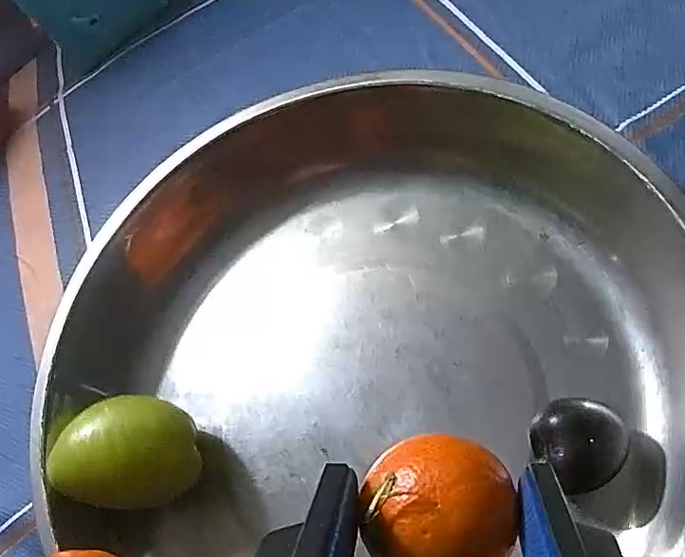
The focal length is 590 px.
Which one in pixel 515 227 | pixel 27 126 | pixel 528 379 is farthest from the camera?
pixel 27 126

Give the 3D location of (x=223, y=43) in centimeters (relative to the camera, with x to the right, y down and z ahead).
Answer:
(-6.6, -12.6, 29.0)

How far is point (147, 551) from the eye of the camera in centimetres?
17.9

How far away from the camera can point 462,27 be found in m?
0.248

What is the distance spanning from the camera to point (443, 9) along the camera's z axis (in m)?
0.257

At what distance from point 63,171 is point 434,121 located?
20.2 cm

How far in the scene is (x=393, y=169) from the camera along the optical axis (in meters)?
0.213

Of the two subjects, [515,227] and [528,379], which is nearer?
[528,379]

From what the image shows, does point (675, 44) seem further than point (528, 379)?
Yes

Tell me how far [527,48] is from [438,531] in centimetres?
20.7

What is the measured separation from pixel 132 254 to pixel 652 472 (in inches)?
7.60

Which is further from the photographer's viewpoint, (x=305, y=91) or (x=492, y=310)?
(x=305, y=91)

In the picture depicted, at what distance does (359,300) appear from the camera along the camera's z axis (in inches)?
7.97

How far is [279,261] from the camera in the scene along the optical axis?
0.218 metres

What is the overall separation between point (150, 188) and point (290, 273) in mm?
63

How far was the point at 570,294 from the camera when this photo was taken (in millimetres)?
179

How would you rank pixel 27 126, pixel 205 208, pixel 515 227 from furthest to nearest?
pixel 27 126, pixel 205 208, pixel 515 227

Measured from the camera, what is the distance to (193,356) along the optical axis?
0.697ft

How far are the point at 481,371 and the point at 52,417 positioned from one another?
0.150 metres

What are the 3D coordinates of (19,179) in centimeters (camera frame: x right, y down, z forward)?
(-18.7, -5.9, 29.6)

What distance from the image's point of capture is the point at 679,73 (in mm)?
207

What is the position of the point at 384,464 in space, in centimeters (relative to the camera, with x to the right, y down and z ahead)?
(0.8, 3.9, 11.7)

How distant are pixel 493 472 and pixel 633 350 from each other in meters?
0.081
